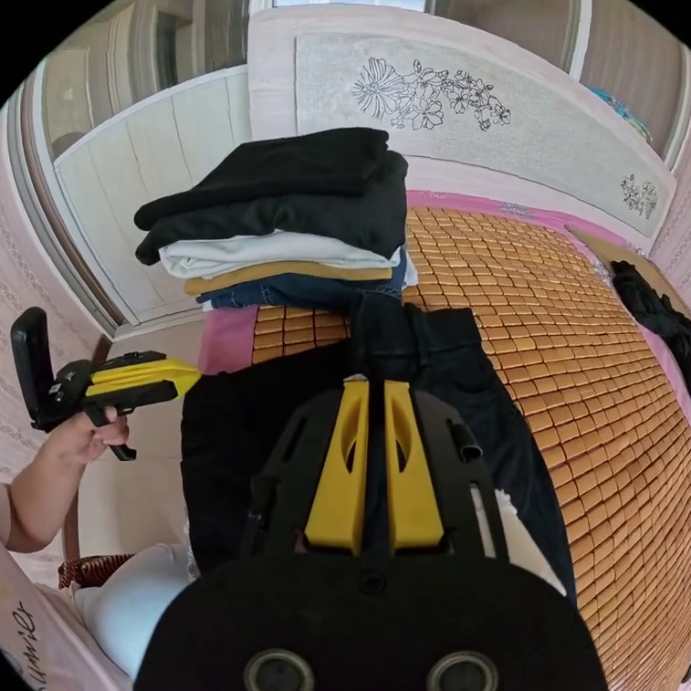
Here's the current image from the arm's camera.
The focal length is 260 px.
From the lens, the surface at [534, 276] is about 404 mm away.
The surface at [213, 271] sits 296 mm from the camera.
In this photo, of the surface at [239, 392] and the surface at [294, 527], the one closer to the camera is the surface at [294, 527].
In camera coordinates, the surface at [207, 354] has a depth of 297 mm.
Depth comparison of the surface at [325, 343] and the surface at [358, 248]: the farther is the surface at [325, 343].
